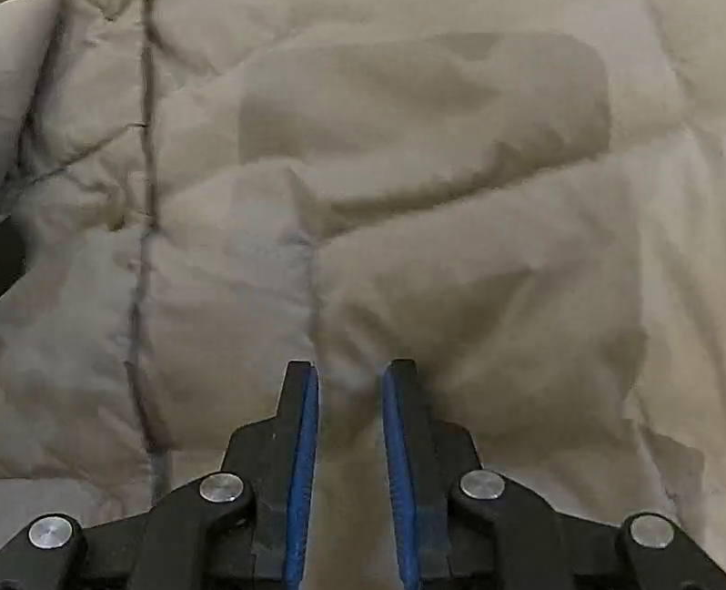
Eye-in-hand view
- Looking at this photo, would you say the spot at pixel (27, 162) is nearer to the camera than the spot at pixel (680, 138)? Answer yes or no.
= No.
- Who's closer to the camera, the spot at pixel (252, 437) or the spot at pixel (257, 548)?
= spot at pixel (257, 548)
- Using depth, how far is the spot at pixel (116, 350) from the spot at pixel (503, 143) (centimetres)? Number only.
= 12.2
